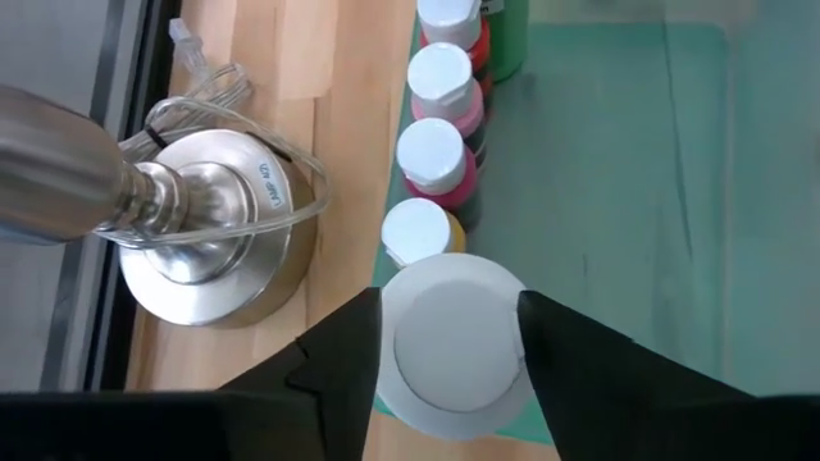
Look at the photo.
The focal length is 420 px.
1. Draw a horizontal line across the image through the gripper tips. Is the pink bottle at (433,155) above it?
yes
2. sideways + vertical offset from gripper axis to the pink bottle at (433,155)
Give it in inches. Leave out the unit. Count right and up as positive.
[-0.1, 1.1]
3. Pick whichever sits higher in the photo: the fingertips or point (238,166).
point (238,166)
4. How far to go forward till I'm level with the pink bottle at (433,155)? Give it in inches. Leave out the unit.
2.7
